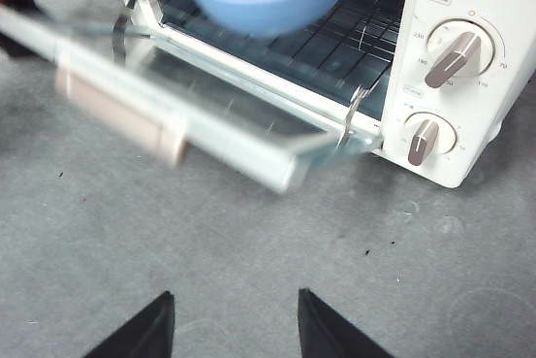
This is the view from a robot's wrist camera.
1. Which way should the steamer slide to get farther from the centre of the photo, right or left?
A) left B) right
B
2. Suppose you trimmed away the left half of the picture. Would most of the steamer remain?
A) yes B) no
A
